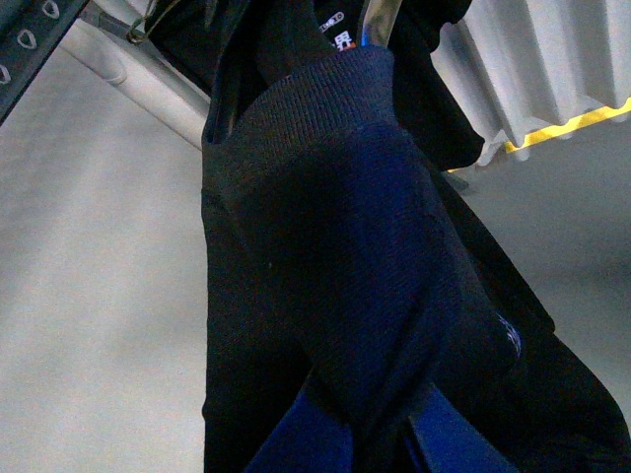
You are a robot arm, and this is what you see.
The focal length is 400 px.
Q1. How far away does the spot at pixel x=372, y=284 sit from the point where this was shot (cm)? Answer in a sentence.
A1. The spot at pixel x=372, y=284 is at a depth of 6.9 cm.

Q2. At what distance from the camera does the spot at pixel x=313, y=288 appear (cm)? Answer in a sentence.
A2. The spot at pixel x=313, y=288 appears at a camera distance of 7.2 cm.

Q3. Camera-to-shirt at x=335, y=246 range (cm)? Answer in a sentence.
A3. The z-distance from the camera to the shirt at x=335, y=246 is 7.0 cm.

